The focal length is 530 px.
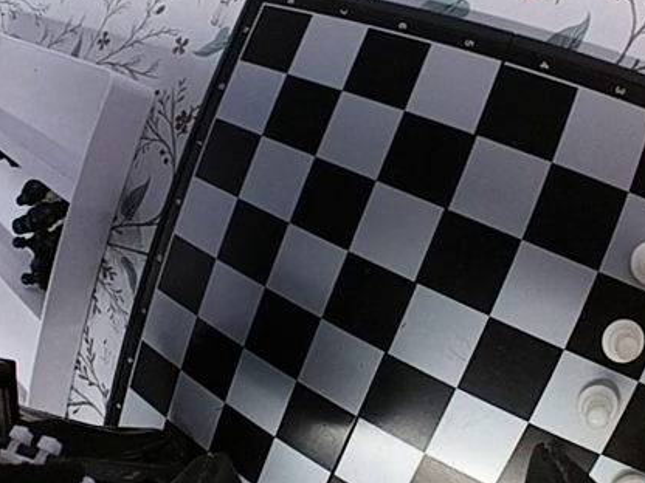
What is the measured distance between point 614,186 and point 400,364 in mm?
108

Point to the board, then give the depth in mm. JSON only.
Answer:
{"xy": [416, 245], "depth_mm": 208}

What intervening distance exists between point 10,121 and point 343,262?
0.34 metres

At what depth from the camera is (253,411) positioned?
9.48 inches

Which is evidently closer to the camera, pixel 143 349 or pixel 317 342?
pixel 317 342

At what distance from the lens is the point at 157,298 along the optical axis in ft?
0.89

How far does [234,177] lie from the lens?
0.822ft

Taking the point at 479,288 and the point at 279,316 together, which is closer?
the point at 479,288

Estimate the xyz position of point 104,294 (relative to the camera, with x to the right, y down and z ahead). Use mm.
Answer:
(-139, 35, 318)

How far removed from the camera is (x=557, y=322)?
0.591ft

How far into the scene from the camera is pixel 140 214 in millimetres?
305

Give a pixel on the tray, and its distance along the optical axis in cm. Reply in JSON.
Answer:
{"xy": [30, 106], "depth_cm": 37.4}

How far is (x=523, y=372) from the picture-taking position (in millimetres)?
185

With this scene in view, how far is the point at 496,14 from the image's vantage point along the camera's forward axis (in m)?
0.21

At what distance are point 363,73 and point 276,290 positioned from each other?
0.10m

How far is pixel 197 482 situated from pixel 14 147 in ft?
1.27

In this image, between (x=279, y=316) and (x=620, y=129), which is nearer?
(x=620, y=129)

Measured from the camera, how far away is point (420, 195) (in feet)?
0.68

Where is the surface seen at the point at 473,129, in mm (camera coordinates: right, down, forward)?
(59, -44, 198)
